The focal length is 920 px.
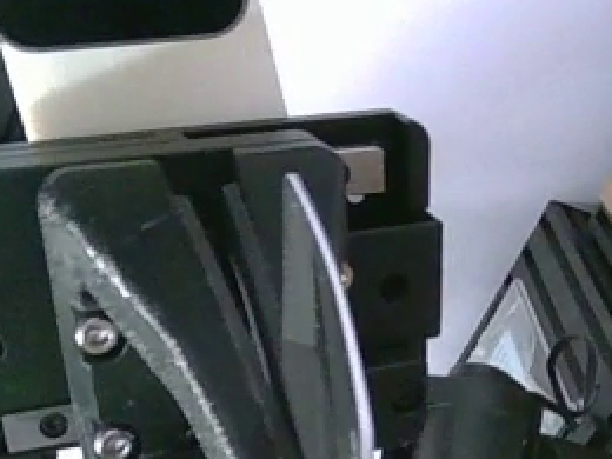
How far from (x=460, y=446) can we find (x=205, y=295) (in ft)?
1.047

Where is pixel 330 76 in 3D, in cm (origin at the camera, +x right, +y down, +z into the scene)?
(1.9, -11.0, 69.6)

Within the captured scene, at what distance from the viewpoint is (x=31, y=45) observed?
0.161 meters

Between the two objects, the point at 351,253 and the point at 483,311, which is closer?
the point at 351,253

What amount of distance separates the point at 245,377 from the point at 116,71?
0.086 m

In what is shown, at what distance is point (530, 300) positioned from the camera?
706 mm

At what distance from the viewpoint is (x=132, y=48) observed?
18.4 cm

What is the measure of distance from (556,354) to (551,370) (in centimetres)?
1.2

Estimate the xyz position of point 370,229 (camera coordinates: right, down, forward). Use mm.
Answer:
(14, 0, 193)

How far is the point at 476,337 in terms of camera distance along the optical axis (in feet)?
2.614

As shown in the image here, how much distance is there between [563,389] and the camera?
607 mm

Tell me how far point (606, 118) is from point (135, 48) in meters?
0.583

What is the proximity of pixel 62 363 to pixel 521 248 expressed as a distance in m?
0.625

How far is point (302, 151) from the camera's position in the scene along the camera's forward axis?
0.522ft

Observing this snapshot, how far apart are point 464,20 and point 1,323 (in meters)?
0.557

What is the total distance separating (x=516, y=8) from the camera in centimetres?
66.8

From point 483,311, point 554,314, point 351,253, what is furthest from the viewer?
point 483,311

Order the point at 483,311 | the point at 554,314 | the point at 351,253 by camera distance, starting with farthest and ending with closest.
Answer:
the point at 483,311
the point at 554,314
the point at 351,253

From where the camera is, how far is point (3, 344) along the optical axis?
172mm

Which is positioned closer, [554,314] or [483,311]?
[554,314]

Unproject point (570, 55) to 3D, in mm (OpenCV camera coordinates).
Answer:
(192, -124, 683)

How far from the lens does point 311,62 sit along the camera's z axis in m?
0.692
